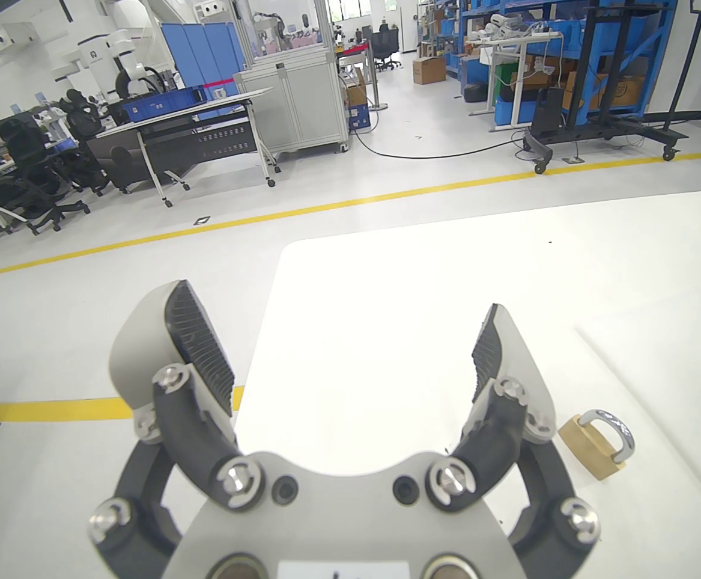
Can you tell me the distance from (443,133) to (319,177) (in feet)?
4.985

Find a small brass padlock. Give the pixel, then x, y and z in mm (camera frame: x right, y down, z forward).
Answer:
(600, 445), at (187, 117, 200)

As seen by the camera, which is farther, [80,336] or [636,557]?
[80,336]

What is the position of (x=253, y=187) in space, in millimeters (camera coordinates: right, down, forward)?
(-942, -983, 2780)

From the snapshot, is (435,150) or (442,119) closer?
(435,150)

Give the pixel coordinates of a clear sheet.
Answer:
(639, 395)

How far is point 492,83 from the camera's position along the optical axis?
3.237 m

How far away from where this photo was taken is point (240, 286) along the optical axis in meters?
1.707

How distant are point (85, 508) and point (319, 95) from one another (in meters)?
3.452

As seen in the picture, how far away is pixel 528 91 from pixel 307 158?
7.588ft

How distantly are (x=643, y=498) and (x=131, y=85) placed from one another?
180.98 inches

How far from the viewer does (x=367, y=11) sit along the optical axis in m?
5.954

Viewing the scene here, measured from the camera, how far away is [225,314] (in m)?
1.553

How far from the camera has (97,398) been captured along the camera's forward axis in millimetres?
1274

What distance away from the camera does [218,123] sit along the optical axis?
2.614 meters

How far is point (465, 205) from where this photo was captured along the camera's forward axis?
1.968 m

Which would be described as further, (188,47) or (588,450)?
(188,47)

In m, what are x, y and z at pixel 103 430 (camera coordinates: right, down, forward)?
(-1.047, 0.596, 1.152)

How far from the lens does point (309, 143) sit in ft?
10.478
